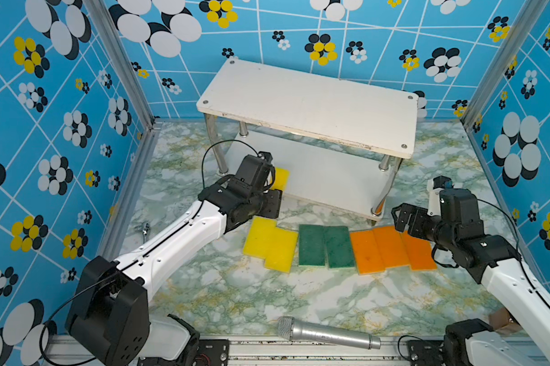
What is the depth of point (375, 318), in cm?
80.8
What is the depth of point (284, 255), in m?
0.90
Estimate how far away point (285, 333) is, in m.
0.75
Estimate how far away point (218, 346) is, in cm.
76.9
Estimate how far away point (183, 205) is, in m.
1.01
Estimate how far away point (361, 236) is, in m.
0.92
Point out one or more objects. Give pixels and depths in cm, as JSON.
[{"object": "silver microphone", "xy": [289, 327], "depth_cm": 75.8}]
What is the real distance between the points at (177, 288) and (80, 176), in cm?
38.8
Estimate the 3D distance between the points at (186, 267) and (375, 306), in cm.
49.9
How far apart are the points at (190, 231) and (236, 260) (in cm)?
41.7
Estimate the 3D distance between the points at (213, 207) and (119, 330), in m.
0.22
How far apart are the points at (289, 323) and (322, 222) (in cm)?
29.8
